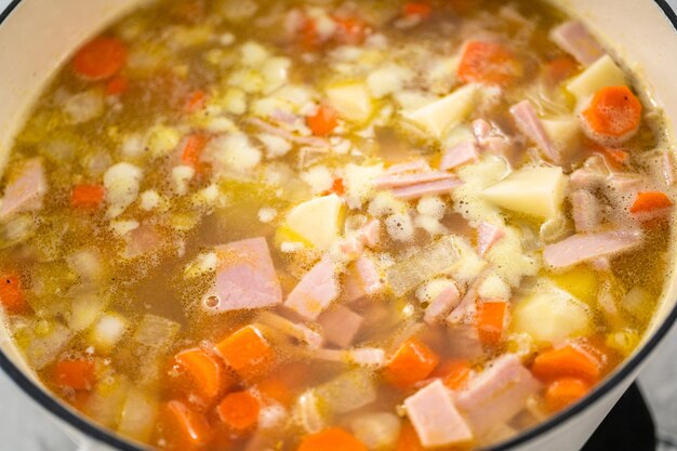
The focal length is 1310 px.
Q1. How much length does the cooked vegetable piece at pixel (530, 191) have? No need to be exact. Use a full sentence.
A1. From one end to the other, the cooked vegetable piece at pixel (530, 191) is roughly 3 cm.

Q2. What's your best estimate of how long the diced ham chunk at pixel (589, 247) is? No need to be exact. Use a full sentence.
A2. The true length of the diced ham chunk at pixel (589, 247), not its pixel size, is 4 cm.

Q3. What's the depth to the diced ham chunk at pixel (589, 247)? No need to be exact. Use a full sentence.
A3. The diced ham chunk at pixel (589, 247) has a depth from the camera of 47 cm.

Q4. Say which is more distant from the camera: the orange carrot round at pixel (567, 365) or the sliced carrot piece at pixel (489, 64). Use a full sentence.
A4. Out of the orange carrot round at pixel (567, 365) and the sliced carrot piece at pixel (489, 64), the one further from the camera is the sliced carrot piece.

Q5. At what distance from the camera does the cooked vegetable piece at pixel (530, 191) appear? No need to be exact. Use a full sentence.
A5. In this image, the depth of the cooked vegetable piece at pixel (530, 191) is roughly 48 cm.

